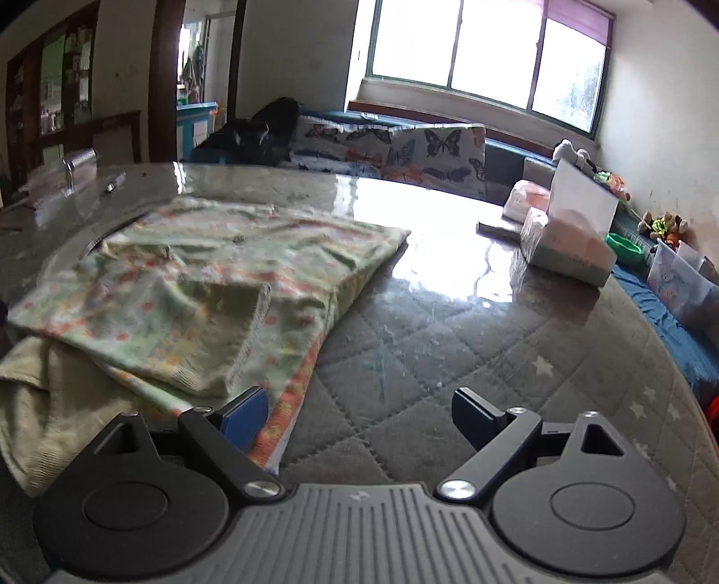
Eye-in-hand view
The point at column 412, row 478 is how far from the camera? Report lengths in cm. About 15.2 cm.
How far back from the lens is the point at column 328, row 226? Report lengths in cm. About 37.4 cm.
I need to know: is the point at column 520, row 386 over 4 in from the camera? Yes.
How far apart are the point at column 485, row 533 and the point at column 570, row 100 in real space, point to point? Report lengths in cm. About 328.9 cm.
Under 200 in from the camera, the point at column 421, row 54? Yes.
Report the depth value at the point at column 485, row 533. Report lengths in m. About 0.042 m.
